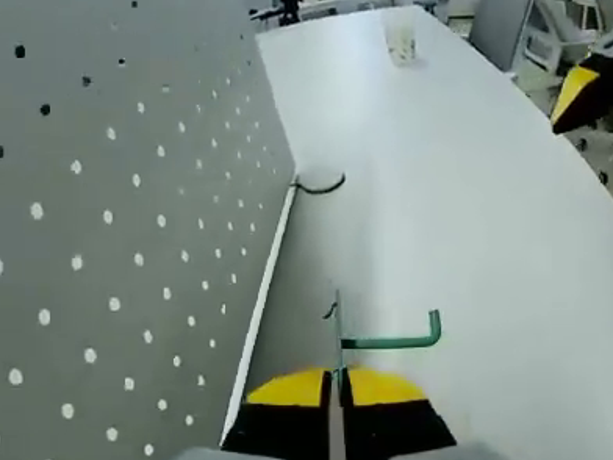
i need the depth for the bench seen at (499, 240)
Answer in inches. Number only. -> 9.8
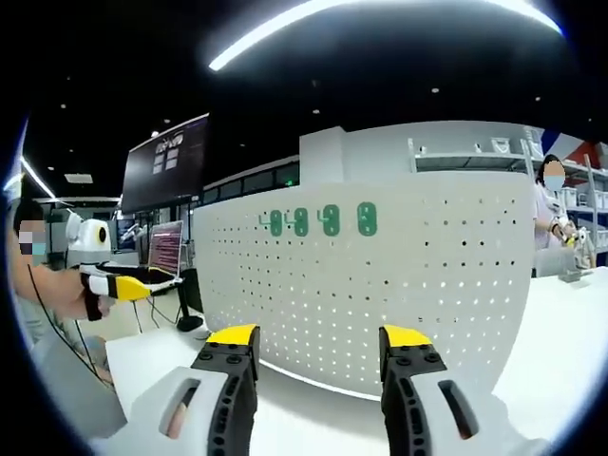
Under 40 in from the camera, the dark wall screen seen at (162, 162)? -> yes
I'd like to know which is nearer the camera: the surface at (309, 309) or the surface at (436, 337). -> surface at (436, 337)
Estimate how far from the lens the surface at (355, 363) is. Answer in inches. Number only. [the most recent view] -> 10.8
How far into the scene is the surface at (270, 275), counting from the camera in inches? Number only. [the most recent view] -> 13.8
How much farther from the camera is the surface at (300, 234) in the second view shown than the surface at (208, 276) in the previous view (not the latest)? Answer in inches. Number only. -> 4.5
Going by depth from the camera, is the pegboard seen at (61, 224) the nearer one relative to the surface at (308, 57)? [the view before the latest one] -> yes
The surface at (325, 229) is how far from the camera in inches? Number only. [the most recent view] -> 11.5
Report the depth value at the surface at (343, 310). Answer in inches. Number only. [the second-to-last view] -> 9.6
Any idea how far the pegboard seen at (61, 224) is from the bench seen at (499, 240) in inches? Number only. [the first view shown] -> 11.6
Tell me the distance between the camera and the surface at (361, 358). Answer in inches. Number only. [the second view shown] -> 10.6
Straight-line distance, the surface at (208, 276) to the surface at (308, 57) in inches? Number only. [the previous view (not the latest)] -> 33.0
